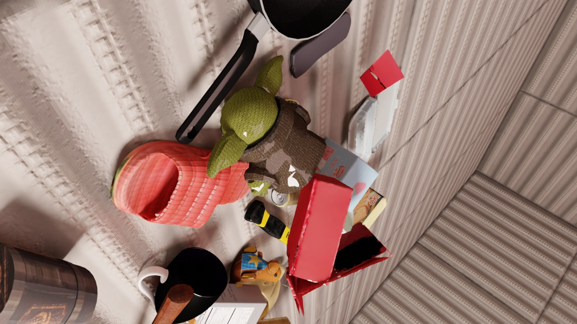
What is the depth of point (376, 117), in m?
0.876
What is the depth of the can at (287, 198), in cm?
75.1
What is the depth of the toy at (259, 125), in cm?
51.9
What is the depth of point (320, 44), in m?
0.576
